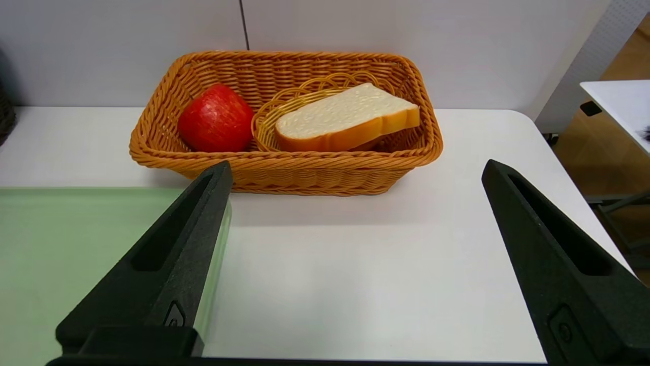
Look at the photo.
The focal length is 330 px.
Input: Length of the orange basket at (305, 173) (longest side) (m)? Just the number.
Output: 0.296
Input: Which lies at a shorter distance from the camera: the small yellow wicker dish at (284, 107) or the orange basket at (305, 173)?
Output: orange basket
